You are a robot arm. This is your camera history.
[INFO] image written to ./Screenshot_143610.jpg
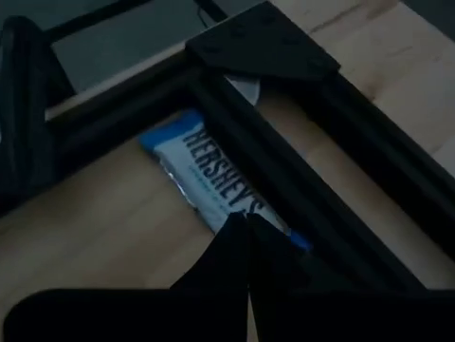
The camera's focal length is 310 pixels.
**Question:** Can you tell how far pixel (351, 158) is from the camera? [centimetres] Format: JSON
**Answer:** {"answer_cm": 16.9}

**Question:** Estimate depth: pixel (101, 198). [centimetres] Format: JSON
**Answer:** {"answer_cm": 14.5}

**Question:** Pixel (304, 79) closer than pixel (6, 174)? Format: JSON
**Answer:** {"answer": false}

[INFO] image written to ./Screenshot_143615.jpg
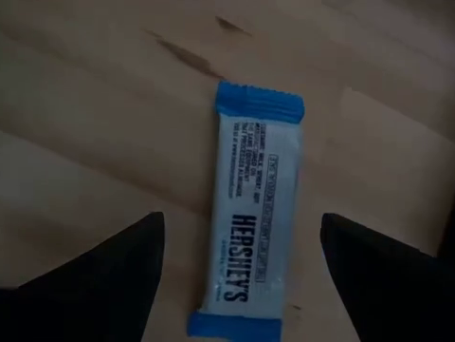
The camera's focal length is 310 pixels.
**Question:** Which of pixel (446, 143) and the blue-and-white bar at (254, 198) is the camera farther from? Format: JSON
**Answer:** {"answer": "pixel (446, 143)"}

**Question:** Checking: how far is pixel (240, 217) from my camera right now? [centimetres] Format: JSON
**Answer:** {"answer_cm": 11.0}

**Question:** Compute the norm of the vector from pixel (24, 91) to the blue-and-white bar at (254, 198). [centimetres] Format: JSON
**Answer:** {"answer_cm": 8.5}

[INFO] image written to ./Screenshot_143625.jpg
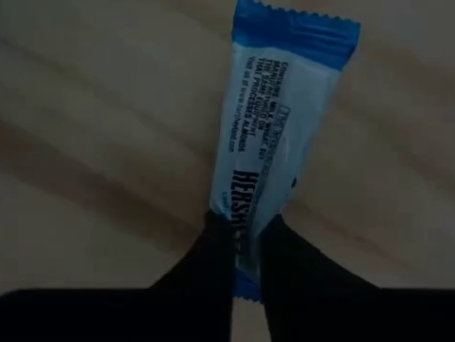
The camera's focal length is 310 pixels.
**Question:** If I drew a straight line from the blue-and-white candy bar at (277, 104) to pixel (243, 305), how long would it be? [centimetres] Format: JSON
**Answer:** {"answer_cm": 7.8}

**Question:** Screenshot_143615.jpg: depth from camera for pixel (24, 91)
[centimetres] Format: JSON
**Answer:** {"answer_cm": 9.9}

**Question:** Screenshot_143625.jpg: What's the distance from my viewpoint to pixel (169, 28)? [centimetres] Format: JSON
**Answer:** {"answer_cm": 10.5}

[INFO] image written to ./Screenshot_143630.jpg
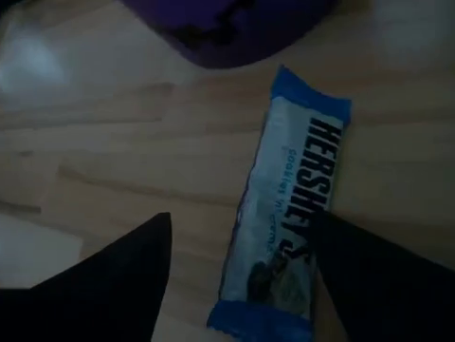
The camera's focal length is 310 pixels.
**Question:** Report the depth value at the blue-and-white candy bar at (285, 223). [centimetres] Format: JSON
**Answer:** {"answer_cm": 10.1}

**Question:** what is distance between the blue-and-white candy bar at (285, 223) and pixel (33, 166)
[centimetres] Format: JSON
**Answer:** {"answer_cm": 17.5}

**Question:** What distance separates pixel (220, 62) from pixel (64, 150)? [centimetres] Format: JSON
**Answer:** {"answer_cm": 11.0}

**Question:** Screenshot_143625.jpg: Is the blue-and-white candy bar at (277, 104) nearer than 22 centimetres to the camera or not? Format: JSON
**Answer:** {"answer": true}

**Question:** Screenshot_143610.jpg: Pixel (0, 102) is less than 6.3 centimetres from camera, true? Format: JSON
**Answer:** {"answer": false}

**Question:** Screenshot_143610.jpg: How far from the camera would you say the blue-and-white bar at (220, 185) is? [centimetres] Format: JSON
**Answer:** {"answer_cm": 14.5}

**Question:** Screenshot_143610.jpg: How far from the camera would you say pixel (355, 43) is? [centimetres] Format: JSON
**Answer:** {"answer_cm": 20.4}

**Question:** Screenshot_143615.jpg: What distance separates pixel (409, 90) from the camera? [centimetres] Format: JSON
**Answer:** {"answer_cm": 13.5}

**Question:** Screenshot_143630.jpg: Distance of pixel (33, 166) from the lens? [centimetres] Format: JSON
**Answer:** {"answer_cm": 19.7}

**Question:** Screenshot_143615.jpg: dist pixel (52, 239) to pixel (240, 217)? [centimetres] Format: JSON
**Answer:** {"answer_cm": 6.4}

